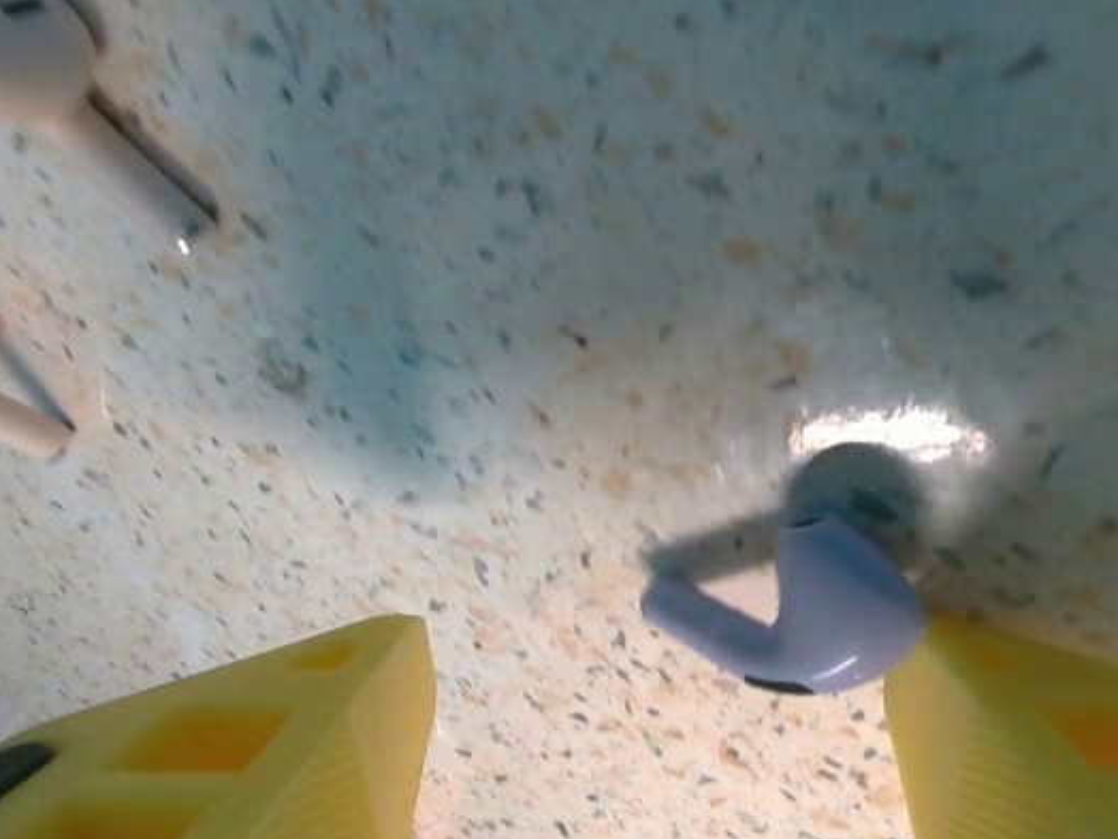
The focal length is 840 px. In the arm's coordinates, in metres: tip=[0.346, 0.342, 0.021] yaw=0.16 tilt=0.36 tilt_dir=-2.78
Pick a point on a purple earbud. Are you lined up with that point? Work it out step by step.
Purple earbud: pixel (813, 598)
Where the gripper would land: (674, 617)
Offset right in the picture: about 0.015 m
Offset up in the picture: about 0.012 m
Picture right, in the arm's axes = (cos(yaw), sin(yaw)) = (cos(0.16), sin(0.16)) = (0.987, 0.159)
Picture up, in the arm's axes = (-sin(yaw), cos(yaw)) = (-0.159, 0.987)
Move = offset right * picture right + offset up * picture up = 0.015 * (0.987, 0.159) + 0.012 * (-0.159, 0.987) = (0.013, 0.014) m
Target = tip + move = (0.346, 0.342) + (0.013, 0.014) = (0.359, 0.356) m
Length of the move = sqrt(0.013^2 + 0.014^2) = 0.019 m
Lined up (within 0.02 m)? 0.019 < 0.02, so yes
